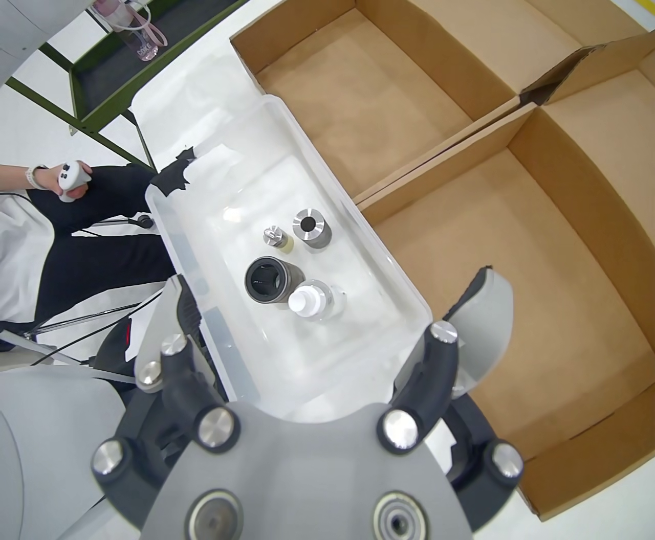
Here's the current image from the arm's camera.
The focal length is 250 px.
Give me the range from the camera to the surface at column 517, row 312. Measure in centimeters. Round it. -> about 26 centimeters
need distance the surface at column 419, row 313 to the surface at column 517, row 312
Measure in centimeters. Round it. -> about 15 centimeters
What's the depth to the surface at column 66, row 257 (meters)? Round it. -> about 0.54 meters
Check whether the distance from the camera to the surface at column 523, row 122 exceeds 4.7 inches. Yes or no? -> yes
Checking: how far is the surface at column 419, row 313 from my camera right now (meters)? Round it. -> about 0.20 meters
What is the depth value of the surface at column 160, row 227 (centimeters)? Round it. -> about 28 centimeters
